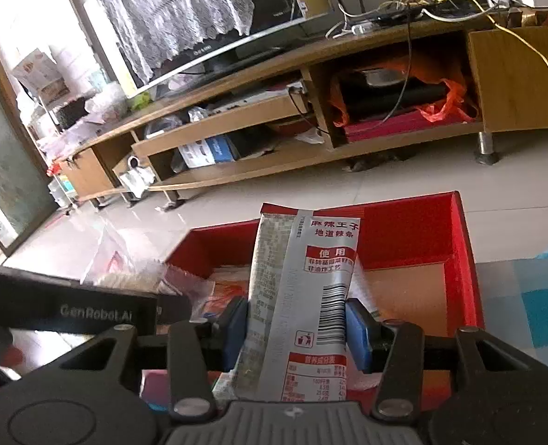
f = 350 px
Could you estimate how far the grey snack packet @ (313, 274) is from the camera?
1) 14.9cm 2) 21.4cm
1
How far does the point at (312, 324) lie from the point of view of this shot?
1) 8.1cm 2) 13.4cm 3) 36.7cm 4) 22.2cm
2
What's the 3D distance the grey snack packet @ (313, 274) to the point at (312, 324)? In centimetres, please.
2.4cm.
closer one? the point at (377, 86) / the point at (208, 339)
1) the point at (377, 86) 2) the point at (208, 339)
2
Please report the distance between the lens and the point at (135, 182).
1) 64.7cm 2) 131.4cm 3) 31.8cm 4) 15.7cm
2
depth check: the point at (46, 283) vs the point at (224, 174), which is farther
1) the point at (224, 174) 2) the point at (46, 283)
1
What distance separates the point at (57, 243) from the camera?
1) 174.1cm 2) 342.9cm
1
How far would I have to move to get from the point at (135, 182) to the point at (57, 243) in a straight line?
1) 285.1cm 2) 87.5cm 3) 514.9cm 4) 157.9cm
2
